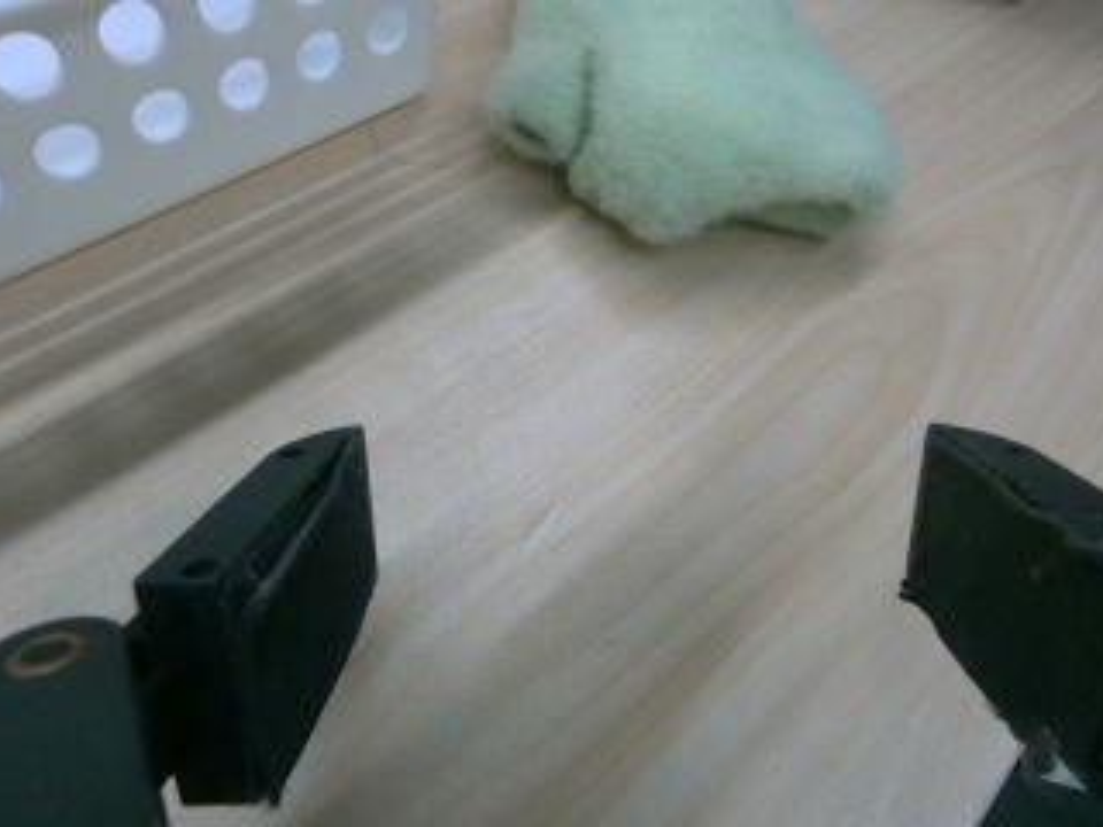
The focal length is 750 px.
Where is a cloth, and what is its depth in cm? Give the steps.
Location: (694, 111)
Endpoints: (494, 122), (880, 122)
Span in the image = 880 − 494 = 386 px
Physical span ≈ 7.8 cm
Distance = focal length × physical span / span in the image = 750 × 7.8 / 386 = 15.2 cm
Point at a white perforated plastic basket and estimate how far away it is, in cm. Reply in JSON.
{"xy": [60, 111], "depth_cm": 10.8}
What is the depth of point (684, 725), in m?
0.113
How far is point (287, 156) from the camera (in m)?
0.149
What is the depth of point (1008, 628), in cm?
7.6
